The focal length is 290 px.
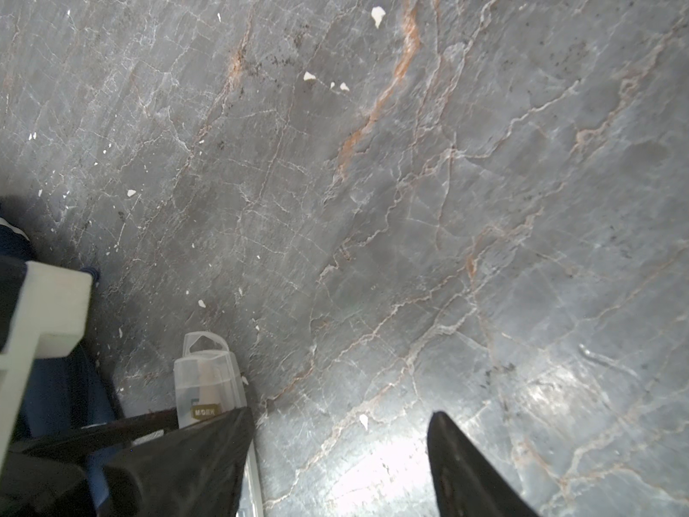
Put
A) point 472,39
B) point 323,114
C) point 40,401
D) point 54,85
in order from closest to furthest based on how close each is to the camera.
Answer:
point 472,39 → point 323,114 → point 40,401 → point 54,85

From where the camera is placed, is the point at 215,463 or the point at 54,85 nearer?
the point at 215,463

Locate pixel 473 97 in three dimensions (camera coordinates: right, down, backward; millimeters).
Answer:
(62, -73, -141)

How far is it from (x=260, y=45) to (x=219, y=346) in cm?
18.3

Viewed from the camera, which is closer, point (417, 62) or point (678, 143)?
point (678, 143)

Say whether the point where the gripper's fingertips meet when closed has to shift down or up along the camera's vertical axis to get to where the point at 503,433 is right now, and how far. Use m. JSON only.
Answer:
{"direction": "down", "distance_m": 0.025}

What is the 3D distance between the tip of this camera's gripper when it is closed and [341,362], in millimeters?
68

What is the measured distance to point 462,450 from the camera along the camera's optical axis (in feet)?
0.24

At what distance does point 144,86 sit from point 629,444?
1.130 feet

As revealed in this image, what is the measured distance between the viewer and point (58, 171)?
0.25 metres

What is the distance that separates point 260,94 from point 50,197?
226 mm

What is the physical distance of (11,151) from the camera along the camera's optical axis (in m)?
0.28

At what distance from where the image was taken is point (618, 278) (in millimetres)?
122

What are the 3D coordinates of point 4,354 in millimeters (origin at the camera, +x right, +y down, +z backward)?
(-95, 25, -79)

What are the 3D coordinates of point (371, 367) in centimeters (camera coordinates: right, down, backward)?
(1.4, 5.5, -15.6)

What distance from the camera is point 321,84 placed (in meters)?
0.17

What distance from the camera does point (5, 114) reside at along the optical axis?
0.927ft

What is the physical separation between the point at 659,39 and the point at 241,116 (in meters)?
0.20

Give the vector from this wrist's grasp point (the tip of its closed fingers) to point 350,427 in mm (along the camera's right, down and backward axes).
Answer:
(5, 37, -65)

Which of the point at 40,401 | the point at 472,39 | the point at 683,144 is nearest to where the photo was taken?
the point at 683,144

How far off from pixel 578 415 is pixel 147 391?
0.859 ft

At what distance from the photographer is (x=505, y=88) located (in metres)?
0.14

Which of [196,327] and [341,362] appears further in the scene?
[196,327]

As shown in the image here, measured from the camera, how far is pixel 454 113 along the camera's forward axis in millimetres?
144

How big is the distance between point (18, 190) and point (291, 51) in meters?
0.30

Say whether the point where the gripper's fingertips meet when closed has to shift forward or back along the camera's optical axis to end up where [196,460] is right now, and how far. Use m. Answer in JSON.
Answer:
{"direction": "back", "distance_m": 0.025}

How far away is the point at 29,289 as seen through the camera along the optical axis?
88 mm
